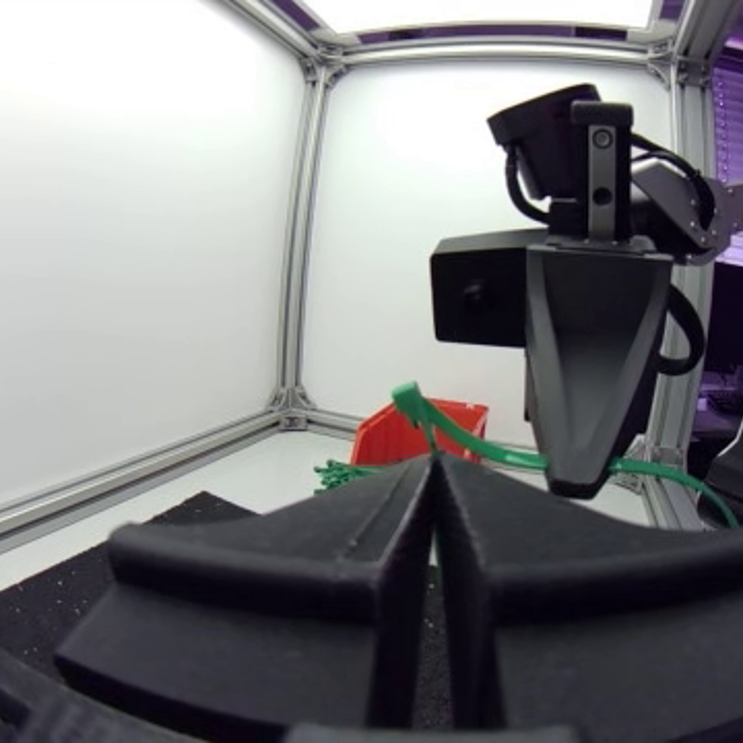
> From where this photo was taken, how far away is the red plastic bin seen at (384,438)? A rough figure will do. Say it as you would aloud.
sixty-five centimetres
